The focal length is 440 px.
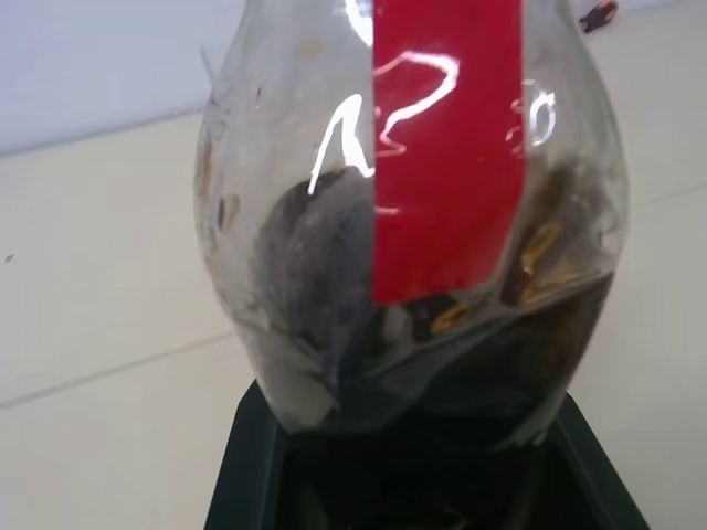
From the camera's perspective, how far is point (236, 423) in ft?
0.24

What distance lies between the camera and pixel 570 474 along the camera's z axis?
0.06m

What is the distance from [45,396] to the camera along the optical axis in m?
0.22

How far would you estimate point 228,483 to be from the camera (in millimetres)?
64
